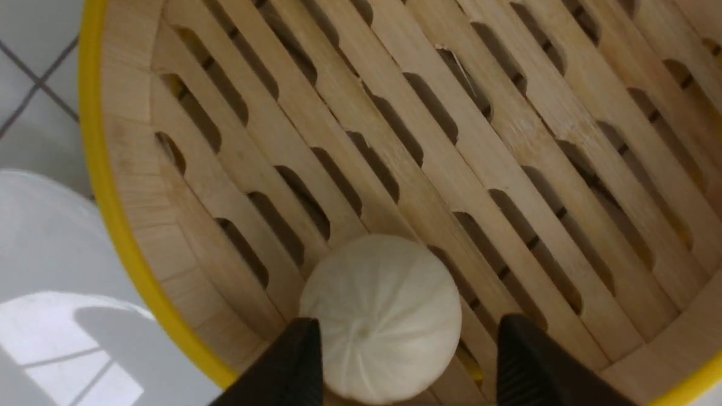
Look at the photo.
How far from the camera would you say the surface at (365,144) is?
About 199 mm
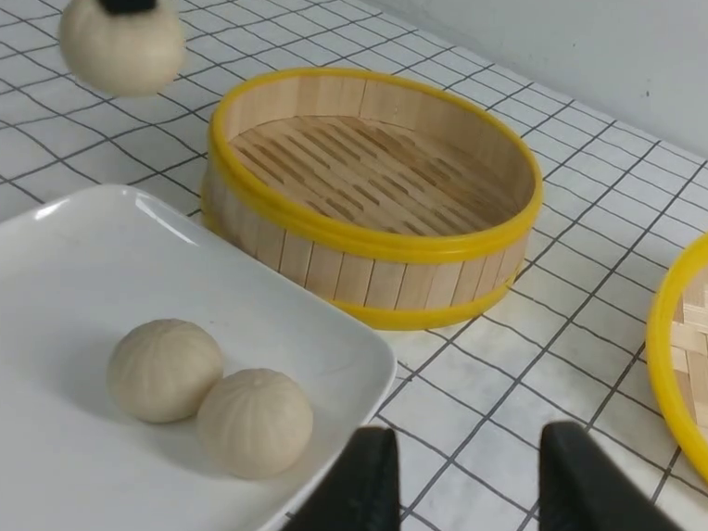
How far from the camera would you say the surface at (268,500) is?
About 387 mm
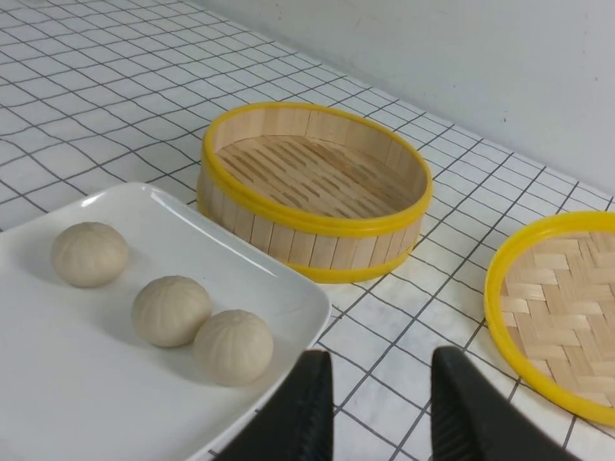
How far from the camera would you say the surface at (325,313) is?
About 440 mm
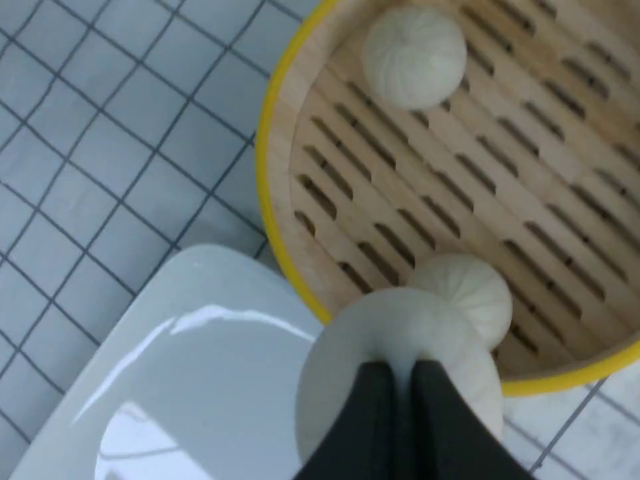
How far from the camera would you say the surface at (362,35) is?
About 323 mm
